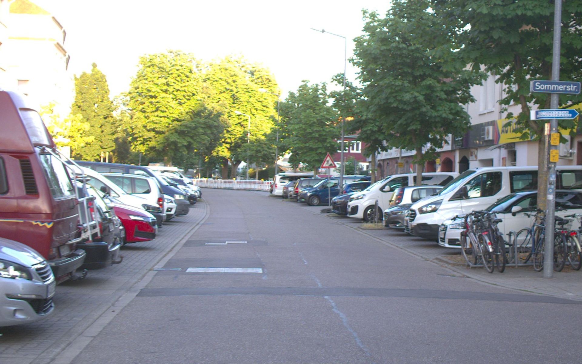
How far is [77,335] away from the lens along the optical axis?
10.2m

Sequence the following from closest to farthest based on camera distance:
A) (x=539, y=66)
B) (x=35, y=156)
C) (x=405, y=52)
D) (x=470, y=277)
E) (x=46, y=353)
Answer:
(x=46, y=353) → (x=35, y=156) → (x=470, y=277) → (x=539, y=66) → (x=405, y=52)

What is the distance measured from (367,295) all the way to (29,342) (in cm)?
574

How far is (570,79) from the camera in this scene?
2049cm

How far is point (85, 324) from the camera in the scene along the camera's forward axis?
1113 cm

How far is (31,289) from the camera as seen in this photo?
9270mm

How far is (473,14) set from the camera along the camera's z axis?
19.0 meters

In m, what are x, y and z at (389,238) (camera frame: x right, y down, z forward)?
(2.92, 1.75, 30.26)

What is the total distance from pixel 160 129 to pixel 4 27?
12033mm

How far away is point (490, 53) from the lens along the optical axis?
22325mm

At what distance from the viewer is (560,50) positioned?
19960 mm

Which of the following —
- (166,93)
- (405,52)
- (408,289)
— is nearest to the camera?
(408,289)

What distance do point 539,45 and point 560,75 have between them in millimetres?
1864

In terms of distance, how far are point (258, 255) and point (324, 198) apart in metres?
41.2

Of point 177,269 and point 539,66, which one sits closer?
point 177,269

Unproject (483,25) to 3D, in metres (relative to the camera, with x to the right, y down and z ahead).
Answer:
(3.97, -3.10, 21.25)

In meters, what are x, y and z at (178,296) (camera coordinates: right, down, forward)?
(-1.49, 1.58, 13.96)

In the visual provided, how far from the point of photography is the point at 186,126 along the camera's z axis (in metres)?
66.1

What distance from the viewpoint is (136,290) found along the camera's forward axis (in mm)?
14598

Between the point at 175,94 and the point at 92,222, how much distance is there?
187 ft

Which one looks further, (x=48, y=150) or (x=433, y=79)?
(x=433, y=79)

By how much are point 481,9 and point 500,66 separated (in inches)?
59.8

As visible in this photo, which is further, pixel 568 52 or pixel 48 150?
pixel 568 52
